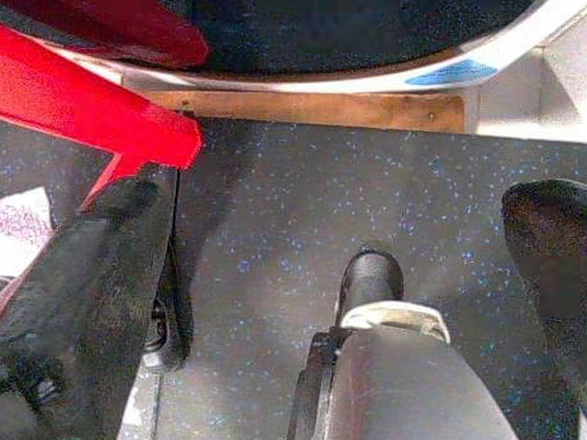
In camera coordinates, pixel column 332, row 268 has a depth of 0.637 metres.
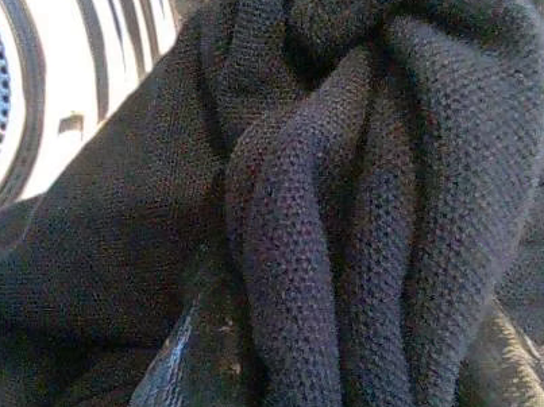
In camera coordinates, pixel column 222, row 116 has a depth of 0.088 metres.
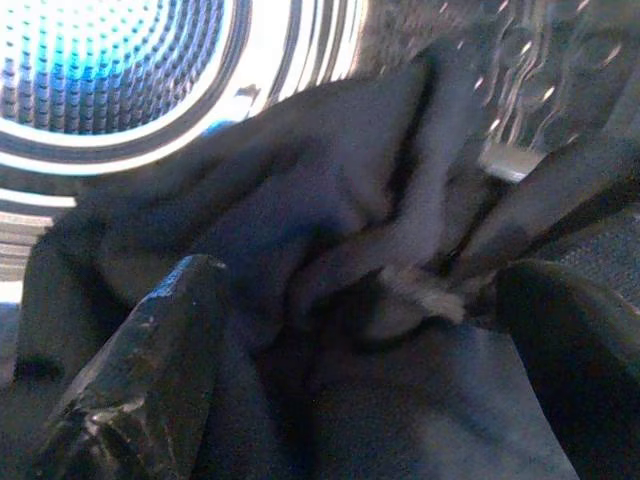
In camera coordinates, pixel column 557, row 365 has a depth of 0.079 metres.
